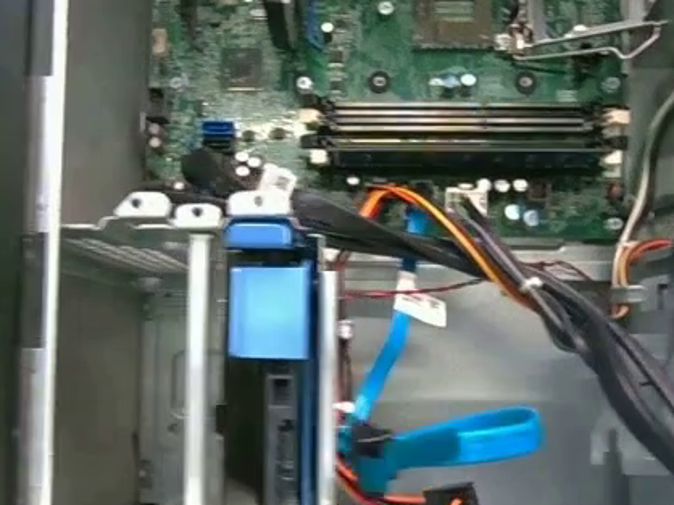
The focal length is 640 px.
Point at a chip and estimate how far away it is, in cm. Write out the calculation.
Pixel: (242, 62)
Endpoints: (241, 49), (241, 89)
Size in the image = 89 − 49 = 40 px
Actual size ≈ 2.1 cm
Depth = focal length × actual size ÷ size in the image = 640 × 2.1 ÷ 40 = 33.6 cm
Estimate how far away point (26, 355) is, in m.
0.17
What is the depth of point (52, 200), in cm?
17.8
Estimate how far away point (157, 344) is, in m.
0.34
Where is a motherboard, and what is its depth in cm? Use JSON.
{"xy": [336, 45], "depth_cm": 33.1}
